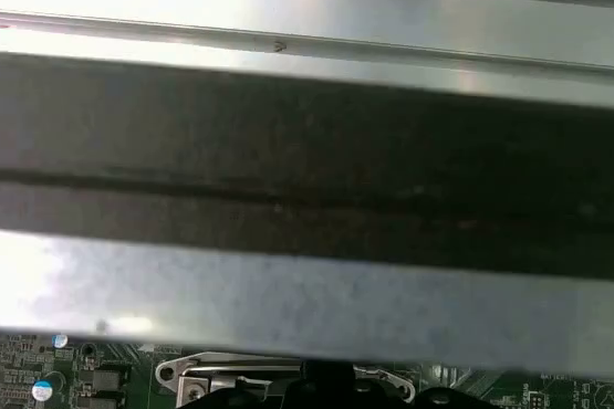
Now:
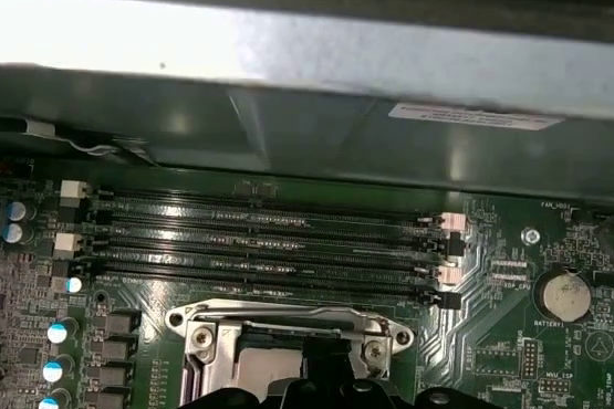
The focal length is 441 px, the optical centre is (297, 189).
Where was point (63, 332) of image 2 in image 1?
[49, 389]
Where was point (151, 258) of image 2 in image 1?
hidden
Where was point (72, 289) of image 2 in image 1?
[58, 343]
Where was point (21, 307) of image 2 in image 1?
[5, 361]
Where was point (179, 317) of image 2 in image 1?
[170, 371]
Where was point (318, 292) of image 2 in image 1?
hidden
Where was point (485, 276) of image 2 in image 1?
hidden
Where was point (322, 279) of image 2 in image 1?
hidden
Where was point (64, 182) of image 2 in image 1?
hidden
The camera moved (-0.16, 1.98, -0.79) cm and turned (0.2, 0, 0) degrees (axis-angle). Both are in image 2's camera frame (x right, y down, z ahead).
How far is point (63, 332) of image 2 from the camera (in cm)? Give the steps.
Match in image 1: (49, 389)
Lens distortion: small
Corrected for the turn = (49, 389) rotated by (-0.2, 0, 0) degrees = (49, 391)
Shift in y = 391 - 332 = 59 px
Pixels from centre = 391 - 189 = 202 px
Depth = (focal length × move down - pixels from centre × move ahead) / shift = (441 × 1.98 - 202 × (-0.79)) / 59 = (873.18 - (-159.58)) / 59 = 1032.76 / 59 = 17.5 cm
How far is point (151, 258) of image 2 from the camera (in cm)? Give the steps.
Match in image 1: hidden, so can't triangulate
Depth by eye ≈ 18.1 cm
